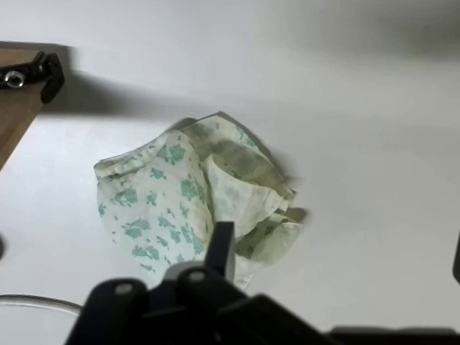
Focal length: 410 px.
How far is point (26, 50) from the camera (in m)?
0.312
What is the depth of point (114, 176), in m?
0.355
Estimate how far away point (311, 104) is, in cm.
36.7
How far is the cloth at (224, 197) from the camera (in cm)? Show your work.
Actual size ≈ 16.4 cm
Endpoints: (119, 251), (282, 169)
Size in pixels = √((282 - 119)² + (251 - 169)²) = 182 px
Distance from the camera = focal length · actual size / size in pixels = 410 · 16.4 / 182 = 36.9 cm
